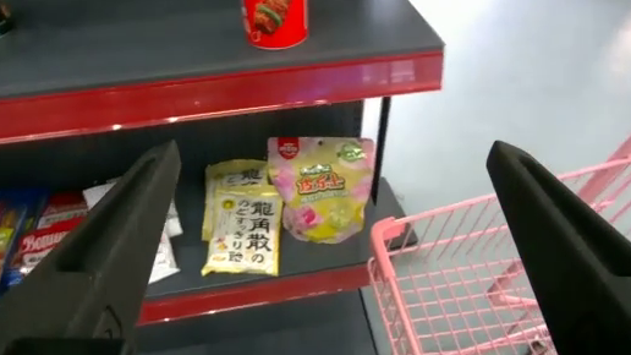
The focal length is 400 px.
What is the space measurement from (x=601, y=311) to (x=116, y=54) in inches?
17.67

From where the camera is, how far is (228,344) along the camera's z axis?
3.246 feet

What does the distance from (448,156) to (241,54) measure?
133.8cm

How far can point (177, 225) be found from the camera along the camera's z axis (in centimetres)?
72.9

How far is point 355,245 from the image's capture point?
73.0 cm

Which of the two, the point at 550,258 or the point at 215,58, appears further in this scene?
the point at 215,58

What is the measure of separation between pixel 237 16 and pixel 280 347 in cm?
79.3

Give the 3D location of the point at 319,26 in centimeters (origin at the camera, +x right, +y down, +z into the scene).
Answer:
(0.5, -16.5, 44.2)

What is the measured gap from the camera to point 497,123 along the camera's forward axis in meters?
1.716

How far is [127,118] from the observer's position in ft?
1.265

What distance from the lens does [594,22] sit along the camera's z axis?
7.127 ft

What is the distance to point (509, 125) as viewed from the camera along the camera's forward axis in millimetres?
1706

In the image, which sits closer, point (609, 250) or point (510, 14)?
point (609, 250)

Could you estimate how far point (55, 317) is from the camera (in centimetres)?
6.9

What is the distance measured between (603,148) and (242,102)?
1682mm

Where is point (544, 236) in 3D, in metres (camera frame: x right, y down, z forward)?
(0.057, 0.015, 0.104)

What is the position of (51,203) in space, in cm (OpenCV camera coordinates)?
(-52.3, 5.3, 78.4)

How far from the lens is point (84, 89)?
1.215 feet

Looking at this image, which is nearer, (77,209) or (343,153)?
(343,153)

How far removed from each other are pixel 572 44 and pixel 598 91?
0.376 meters

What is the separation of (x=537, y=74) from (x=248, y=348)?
1769 millimetres

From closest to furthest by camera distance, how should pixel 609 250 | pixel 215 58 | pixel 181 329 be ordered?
pixel 609 250 → pixel 215 58 → pixel 181 329

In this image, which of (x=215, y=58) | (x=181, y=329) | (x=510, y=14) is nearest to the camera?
(x=215, y=58)
